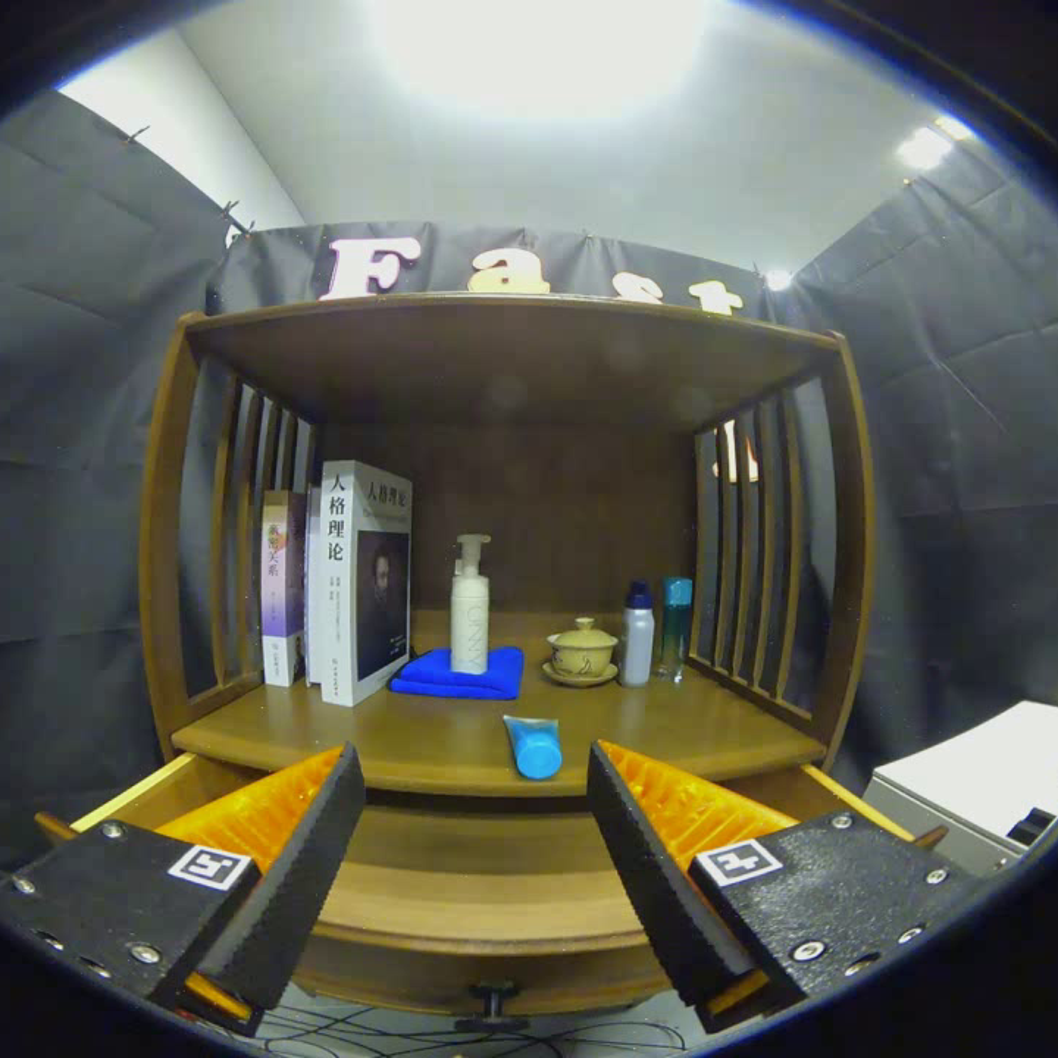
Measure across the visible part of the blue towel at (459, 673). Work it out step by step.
True span ~ 13.9 cm
Opposite edges: (398, 673), (522, 673)
Span in pixels = 522 - 398 = 124 px
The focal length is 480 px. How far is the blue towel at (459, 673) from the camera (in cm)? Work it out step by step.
Distance from the camera = focal length * true span / span in pixels = 480 * 13.9 / 124 = 53.8 cm
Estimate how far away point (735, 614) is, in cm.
48.6
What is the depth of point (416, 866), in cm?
31.8
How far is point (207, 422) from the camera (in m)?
0.918
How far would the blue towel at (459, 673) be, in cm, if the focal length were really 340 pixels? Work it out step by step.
Distance from the camera = focal length * true span / span in pixels = 340 * 13.9 / 124 = 38.1 cm
